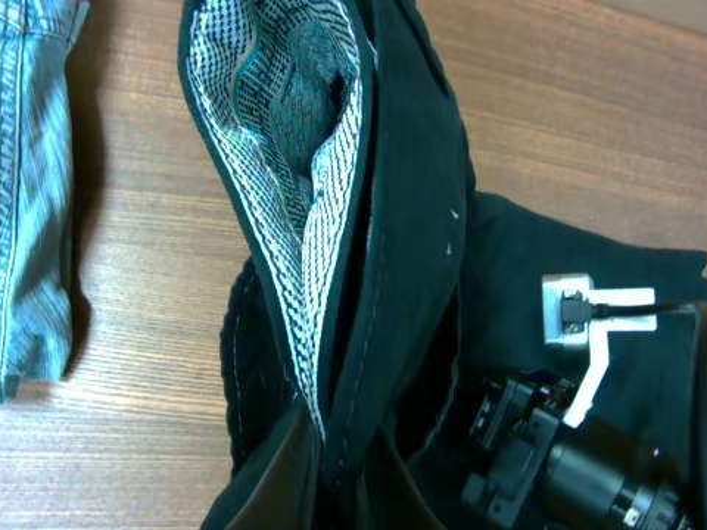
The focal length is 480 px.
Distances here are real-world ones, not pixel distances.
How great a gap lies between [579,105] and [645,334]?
7.64 inches

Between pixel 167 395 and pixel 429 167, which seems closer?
pixel 429 167

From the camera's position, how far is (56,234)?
263 mm

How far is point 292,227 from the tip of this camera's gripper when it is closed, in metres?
0.044

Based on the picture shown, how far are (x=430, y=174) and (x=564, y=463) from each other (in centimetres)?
19.4

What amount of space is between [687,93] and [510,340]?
29.6 cm

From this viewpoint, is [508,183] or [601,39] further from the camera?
[601,39]

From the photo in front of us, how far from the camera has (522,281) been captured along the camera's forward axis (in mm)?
360

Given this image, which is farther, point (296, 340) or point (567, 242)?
point (567, 242)

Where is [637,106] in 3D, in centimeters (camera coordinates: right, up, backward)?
(24.7, 13.8, -41.8)

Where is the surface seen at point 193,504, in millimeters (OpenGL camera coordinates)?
(-94, -141, -278)

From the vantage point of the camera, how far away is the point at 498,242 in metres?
0.358

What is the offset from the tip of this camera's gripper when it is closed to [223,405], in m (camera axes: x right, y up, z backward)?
(-0.077, -0.053, -0.197)

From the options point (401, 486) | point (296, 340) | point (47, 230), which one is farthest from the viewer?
point (47, 230)

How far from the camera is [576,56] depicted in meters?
0.412

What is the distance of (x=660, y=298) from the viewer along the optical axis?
1.236 ft

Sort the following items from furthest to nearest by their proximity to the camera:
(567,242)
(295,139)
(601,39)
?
(601,39), (567,242), (295,139)

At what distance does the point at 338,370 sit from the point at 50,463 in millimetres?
261

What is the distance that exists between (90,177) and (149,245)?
5.7 cm

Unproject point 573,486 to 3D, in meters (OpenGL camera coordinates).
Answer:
(0.106, -0.107, -0.230)

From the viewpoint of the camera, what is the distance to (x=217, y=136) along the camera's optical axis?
10.6cm

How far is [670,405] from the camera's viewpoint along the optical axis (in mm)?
359

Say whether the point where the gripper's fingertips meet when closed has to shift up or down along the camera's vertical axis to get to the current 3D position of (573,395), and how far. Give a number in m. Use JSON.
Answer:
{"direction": "down", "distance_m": 0.034}

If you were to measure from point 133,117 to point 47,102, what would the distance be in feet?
0.184

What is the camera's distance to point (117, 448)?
27.3 centimetres

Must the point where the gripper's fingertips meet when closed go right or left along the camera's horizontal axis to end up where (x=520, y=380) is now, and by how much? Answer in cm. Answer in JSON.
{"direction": "right", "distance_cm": 9.2}

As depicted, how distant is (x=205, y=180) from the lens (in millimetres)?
316
